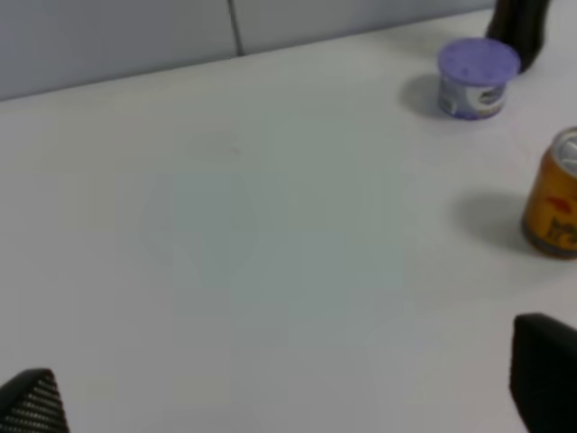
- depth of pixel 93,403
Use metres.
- 0.366 m
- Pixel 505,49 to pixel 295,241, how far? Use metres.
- 0.288 m
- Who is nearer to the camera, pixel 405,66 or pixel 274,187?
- pixel 274,187
